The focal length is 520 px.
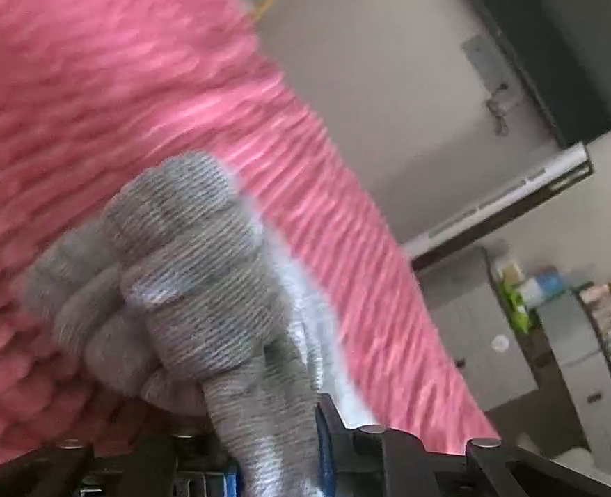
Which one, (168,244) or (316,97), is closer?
(168,244)

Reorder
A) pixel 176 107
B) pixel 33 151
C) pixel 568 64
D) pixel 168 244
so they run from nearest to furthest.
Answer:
pixel 168 244 → pixel 33 151 → pixel 176 107 → pixel 568 64

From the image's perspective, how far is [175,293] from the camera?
12.4cm

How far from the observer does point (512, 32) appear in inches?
60.22

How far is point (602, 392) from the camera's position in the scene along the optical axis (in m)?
1.367

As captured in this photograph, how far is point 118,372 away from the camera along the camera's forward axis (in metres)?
0.134

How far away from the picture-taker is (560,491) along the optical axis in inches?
2.97

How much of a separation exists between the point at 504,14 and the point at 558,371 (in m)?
1.147

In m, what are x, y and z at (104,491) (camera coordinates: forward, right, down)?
(0.078, -0.034, 0.041)

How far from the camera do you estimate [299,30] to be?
1.748 m

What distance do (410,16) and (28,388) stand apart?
1776mm

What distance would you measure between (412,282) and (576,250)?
1.357m

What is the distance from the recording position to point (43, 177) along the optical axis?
0.675ft

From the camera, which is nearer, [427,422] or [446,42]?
[427,422]

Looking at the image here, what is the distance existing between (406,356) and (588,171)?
1270 millimetres

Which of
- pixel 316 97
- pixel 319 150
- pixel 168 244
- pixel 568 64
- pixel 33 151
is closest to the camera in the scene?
pixel 168 244

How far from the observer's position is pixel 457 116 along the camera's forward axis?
1.701m

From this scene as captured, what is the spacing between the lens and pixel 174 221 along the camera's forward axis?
0.413ft

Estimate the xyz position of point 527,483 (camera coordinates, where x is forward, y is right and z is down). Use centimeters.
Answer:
(8.0, 4.0, 4.1)

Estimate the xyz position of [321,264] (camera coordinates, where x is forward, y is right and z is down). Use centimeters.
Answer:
(39.4, 1.2, 1.2)

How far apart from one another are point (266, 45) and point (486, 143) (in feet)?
2.745

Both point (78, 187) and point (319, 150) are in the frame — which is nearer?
point (78, 187)

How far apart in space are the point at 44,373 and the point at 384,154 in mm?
1700
